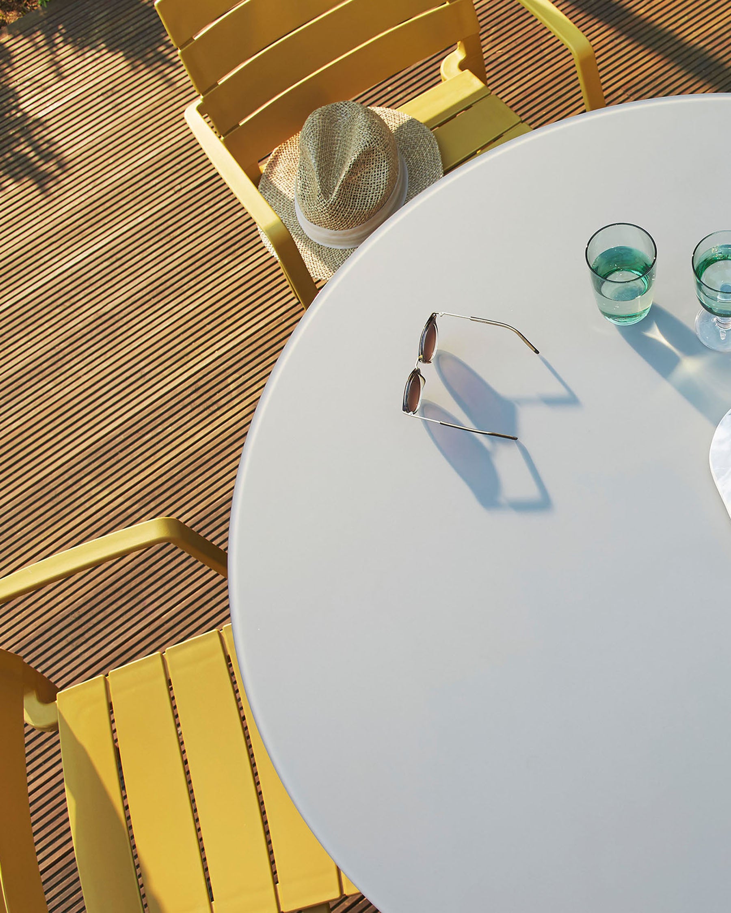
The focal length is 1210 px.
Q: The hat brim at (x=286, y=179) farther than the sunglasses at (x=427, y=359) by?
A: 0.44 metres.
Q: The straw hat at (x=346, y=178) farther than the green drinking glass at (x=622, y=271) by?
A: 0.26 metres.
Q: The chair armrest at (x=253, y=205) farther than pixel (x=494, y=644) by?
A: 0.33 metres.
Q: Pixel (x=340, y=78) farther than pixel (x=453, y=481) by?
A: 0.41 metres.
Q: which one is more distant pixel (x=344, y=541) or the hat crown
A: The hat crown.
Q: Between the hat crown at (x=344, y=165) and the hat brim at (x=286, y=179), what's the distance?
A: 0.18 metres.
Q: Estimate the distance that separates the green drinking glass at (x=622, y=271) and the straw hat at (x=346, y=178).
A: 0.45 metres.
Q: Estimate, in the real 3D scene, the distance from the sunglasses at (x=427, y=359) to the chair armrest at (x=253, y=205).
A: 0.39 metres.
